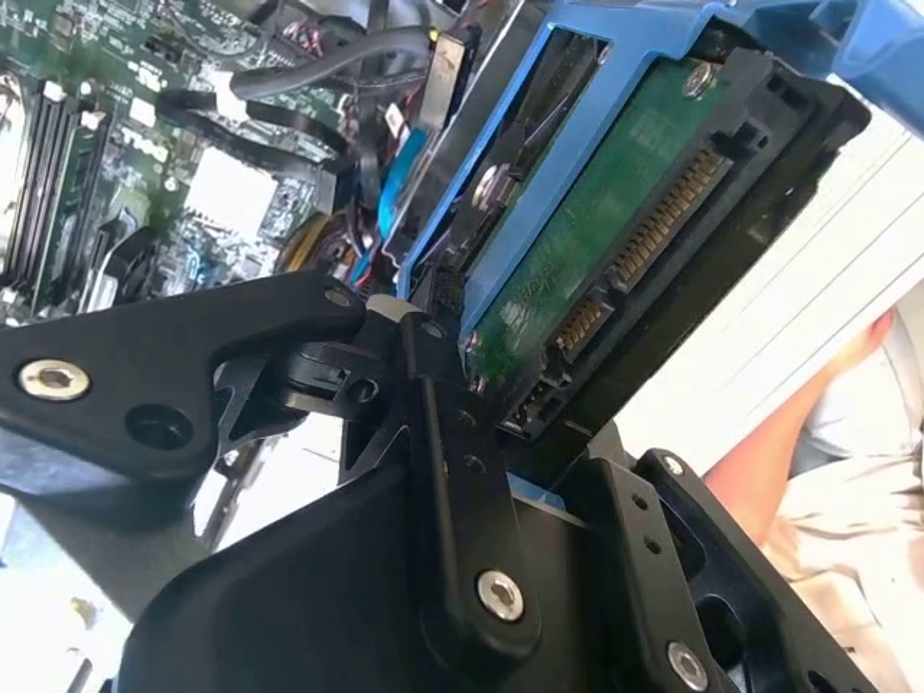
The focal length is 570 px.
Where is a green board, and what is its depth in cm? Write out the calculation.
Pixel: (659, 121)
Endpoints: (485, 379), (680, 91)
Size in pixels = sqrt((680 - 485)^2 + (379 - 91)^2) = 348 px
True size: about 6.3 cm
Distance = focal length * true size / size in pixels = 570 * 6.3 / 348 = 10.3 cm
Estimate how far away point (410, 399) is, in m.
0.10
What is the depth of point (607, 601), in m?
0.08
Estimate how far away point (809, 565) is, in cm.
65.6
